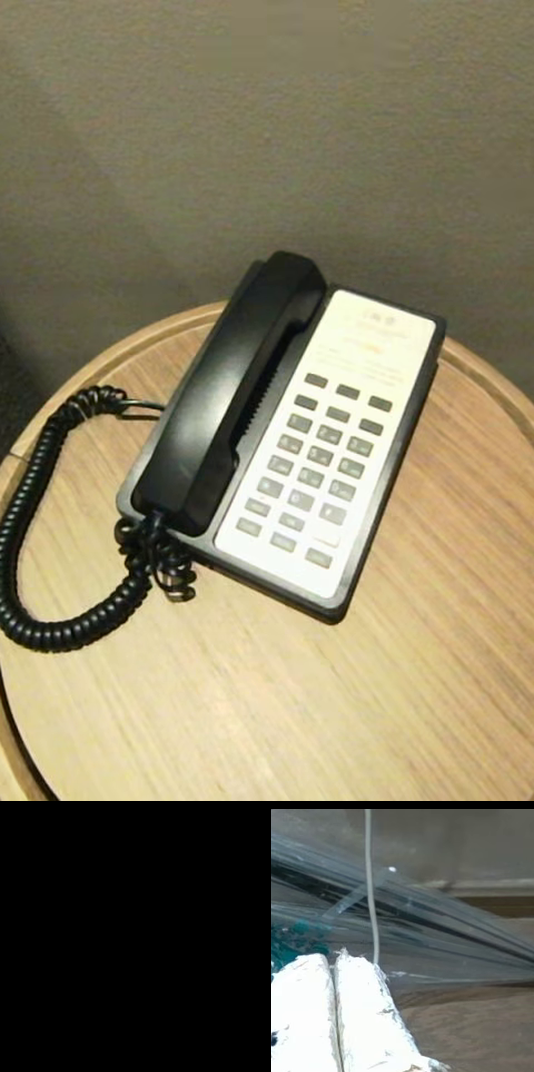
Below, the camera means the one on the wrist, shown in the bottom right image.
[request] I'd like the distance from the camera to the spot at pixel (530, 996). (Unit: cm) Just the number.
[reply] 81.5
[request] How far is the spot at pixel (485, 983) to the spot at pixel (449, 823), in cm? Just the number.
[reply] 23.4
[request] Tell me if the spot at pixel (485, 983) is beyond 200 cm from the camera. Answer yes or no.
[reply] no
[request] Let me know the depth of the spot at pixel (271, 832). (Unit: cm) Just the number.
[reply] 66.7
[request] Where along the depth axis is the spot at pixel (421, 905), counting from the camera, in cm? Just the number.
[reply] 72.8
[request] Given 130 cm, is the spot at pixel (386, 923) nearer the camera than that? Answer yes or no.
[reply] yes
